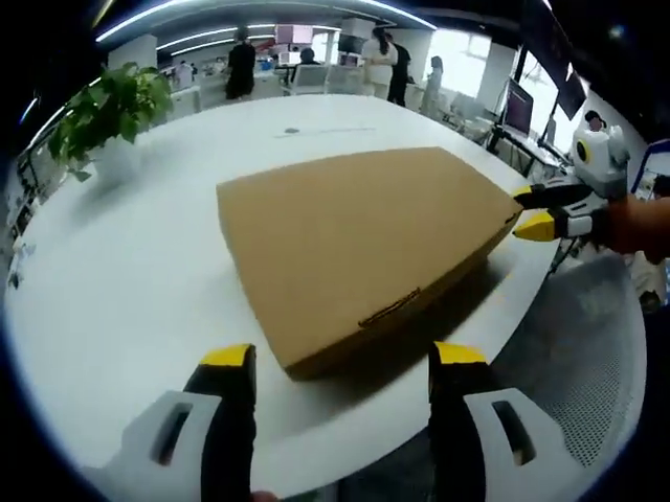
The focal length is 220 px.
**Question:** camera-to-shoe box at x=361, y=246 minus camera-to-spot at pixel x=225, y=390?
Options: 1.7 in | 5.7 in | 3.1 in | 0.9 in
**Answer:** 3.1 in

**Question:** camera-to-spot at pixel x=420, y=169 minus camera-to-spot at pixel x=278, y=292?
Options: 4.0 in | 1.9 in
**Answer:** 4.0 in

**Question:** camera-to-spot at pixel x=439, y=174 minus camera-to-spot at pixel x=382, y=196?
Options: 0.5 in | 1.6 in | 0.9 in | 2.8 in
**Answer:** 1.6 in

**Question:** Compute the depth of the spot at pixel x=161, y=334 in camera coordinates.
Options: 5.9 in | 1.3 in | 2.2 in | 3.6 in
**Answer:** 5.9 in

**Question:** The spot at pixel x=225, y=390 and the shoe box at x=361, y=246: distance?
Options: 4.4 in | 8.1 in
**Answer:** 4.4 in

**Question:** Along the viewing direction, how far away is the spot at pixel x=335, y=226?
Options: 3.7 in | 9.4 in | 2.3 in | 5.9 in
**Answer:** 5.9 in

